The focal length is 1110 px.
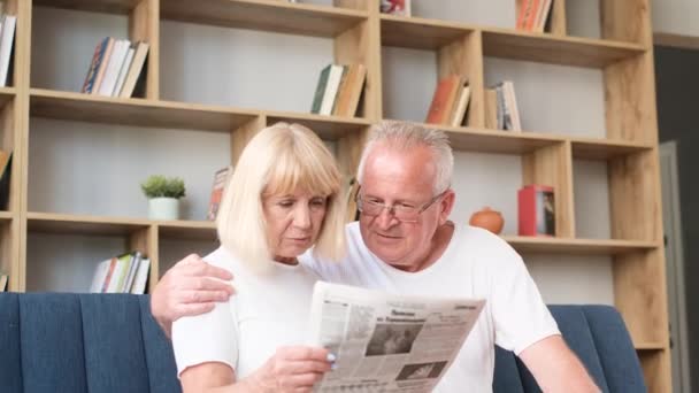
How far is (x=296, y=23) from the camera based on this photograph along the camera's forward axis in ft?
13.2

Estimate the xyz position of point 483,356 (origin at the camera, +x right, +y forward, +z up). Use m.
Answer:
(0.26, 2.13, -0.31)

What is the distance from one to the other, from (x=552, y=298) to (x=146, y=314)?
2678mm

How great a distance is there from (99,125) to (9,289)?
2.32ft

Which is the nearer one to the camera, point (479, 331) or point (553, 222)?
point (479, 331)

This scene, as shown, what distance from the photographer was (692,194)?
20.2 feet

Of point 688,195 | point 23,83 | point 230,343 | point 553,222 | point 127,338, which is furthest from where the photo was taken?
point 688,195

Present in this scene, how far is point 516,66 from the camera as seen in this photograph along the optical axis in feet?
15.0

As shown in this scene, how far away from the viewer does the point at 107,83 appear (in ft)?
11.8

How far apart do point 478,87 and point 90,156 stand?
56.4 inches

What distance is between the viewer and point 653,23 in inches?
192

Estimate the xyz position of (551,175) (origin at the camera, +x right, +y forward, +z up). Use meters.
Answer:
(0.79, 4.36, 0.08)

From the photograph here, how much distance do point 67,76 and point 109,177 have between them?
37 cm

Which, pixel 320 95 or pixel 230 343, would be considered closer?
pixel 230 343

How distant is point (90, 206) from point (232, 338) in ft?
7.22

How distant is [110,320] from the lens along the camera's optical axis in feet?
6.79

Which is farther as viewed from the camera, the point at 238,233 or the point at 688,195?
the point at 688,195

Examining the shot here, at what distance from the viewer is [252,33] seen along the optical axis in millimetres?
4074

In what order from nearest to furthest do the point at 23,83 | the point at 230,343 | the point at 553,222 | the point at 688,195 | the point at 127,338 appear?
the point at 230,343 → the point at 127,338 → the point at 23,83 → the point at 553,222 → the point at 688,195

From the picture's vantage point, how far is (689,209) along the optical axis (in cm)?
614

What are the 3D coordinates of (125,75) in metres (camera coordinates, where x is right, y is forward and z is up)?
(-0.73, 3.61, 0.39)

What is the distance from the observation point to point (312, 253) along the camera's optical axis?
1.98 meters

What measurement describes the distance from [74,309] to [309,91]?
221 cm
